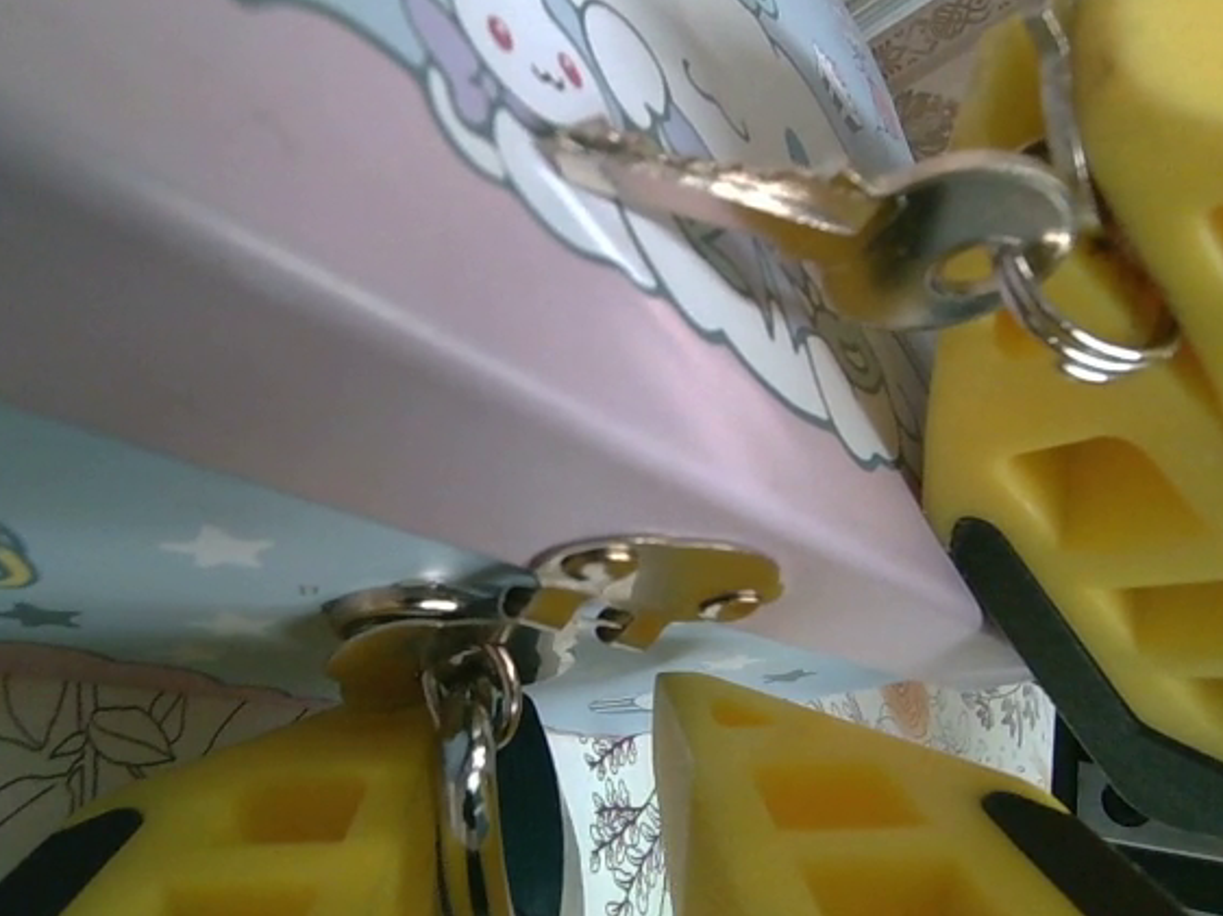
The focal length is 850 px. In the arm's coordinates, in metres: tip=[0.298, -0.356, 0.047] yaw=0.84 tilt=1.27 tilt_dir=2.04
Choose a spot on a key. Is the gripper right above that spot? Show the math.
Key: at (758, 199)
Spot straight below the gripper: (561, 709)
Error right in the picture ≈ -0.040 m, ignoring height (the point only appears right of the landing spot because of the viewpoint)
Error up in the picture ≈ 0.010 m
Picture right, in the arm's axes = (cos(yaw), sin(yaw)) = (cos(0.84), sin(0.84)) = (0.667, 0.745)
Picture up, in the arm's axes = (-sin(yaw), cos(yaw)) = (-0.745, 0.667)
Move = error right * picture right + error up * picture up = -0.040 * (0.667, 0.745) + 0.010 * (-0.745, 0.667) = (-0.034, -0.023) m
Goal = tip + move = (0.298, -0.356) + (-0.034, -0.023) = (0.264, -0.379) m
Distance to move = sqrt((-0.034)^2 + (-0.023)^2) = 0.041 m
Lined up (within 0.02 m)? 0.041 >= 0.02, so no
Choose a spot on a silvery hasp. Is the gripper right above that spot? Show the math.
Silvery hasp: at (595, 590)
Spot straight below the gripper: (561, 709)
Error right in the picture ≈ -0.029 m, ignoring height (the point only appears right of the landing spot because of the viewpoint)
Error up in the picture ≈ -0.004 m
Picture right, in the arm's axes = (cos(yaw), sin(yaw)) = (cos(0.84), sin(0.84)) = (0.667, 0.745)
Picture up, in the arm's axes = (-sin(yaw), cos(yaw)) = (-0.745, 0.667)
Move = error right * picture right + error up * picture up = -0.029 * (0.667, 0.745) + (-0.004) * (-0.745, 0.667) = (-0.016, -0.024) m
Goal = tip + move = (0.298, -0.356) + (-0.016, -0.024) = (0.282, -0.380) m
Distance to move = sqrt((-0.016)^2 + (-0.024)^2) = 0.029 m
Lined up (within 0.02 m)? 0.029 >= 0.02, so no
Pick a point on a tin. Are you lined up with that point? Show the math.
Tin: at (170, 203)
Spot straight below the gripper: (561, 709)
Error right in the picture ≈ -0.066 m
Error up in the picture ≈ -0.006 m, ignoring height (the point only appears above the landing spot because of the viewpoint)
Picture right, in the arm's axes = (cos(yaw), sin(yaw)) = (cos(0.84), sin(0.84)) = (0.667, 0.745)
Picture up, in the arm's axes = (-sin(yaw), cos(yaw)) = (-0.745, 0.667)
Move = error right * picture right + error up * picture up = -0.066 * (0.667, 0.745) + (-0.006) * (-0.745, 0.667) = (-0.040, -0.053) m
Goal = tip + move = (0.298, -0.356) + (-0.040, -0.053) = (0.258, -0.409) m
Distance to move = sqrt((-0.040)^2 + (-0.053)^2) = 0.066 m
Lined up (within 0.02 m)? 0.066 >= 0.02, so no
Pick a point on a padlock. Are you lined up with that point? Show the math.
Padlock: at (412, 610)
Spot straight below the gripper: (561, 709)
Error right in the picture ≈ -0.033 m
Error up in the picture ≈ -0.003 m
Picture right, in the arm's axes = (cos(yaw), sin(yaw)) = (cos(0.84), sin(0.84)) = (0.667, 0.745)
Picture up, in the arm's axes = (-sin(yaw), cos(yaw)) = (-0.745, 0.667)
Move = error right * picture right + error up * picture up = -0.033 * (0.667, 0.745) + (-0.003) * (-0.745, 0.667) = (-0.020, -0.027) m
Goal = tip + move = (0.298, -0.356) + (-0.020, -0.027) = (0.278, -0.383) m
Distance to move = sqrt((-0.020)^2 + (-0.027)^2) = 0.034 m
Lined up (within 0.02 m)? 0.034 >= 0.02, so no
